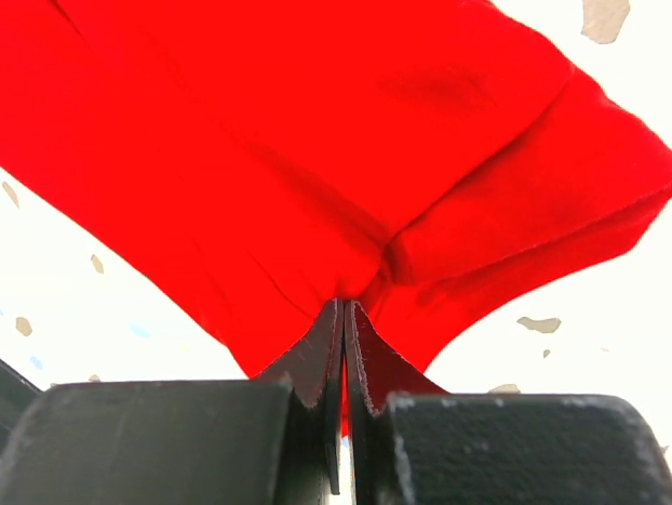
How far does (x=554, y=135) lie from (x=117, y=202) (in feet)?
0.662

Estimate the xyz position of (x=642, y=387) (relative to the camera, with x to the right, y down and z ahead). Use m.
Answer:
(0.147, 0.065, 0.197)

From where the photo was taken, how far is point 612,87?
0.152 m

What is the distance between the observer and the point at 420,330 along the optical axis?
0.666ft

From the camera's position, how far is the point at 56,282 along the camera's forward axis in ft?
0.889

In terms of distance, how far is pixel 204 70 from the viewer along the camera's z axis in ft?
0.564

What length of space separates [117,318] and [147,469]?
0.892 ft

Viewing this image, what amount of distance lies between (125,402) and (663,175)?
170 mm

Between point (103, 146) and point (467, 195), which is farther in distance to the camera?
point (103, 146)

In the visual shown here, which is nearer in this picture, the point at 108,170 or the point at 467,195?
the point at 467,195

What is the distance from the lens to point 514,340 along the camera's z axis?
0.204 meters

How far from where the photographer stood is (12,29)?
19.4 cm

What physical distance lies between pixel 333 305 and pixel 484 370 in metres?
0.118

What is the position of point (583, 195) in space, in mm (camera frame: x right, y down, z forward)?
(88, -20, 148)

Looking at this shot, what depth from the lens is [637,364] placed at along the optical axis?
19.3 cm

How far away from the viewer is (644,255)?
0.566ft

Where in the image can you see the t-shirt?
(318,133)

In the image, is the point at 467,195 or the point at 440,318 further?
the point at 440,318
